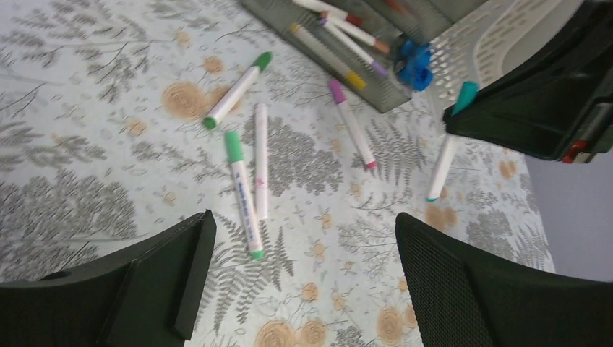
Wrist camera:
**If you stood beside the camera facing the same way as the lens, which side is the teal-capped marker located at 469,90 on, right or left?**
right

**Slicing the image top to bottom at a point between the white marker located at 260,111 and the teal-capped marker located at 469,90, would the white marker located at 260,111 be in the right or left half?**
left

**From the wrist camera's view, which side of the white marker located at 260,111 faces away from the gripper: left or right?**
left

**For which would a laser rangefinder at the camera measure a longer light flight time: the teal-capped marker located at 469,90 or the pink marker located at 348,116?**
the pink marker

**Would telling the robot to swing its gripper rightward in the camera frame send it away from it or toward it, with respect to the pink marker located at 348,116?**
toward it

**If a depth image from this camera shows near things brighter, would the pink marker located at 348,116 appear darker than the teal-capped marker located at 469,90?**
yes

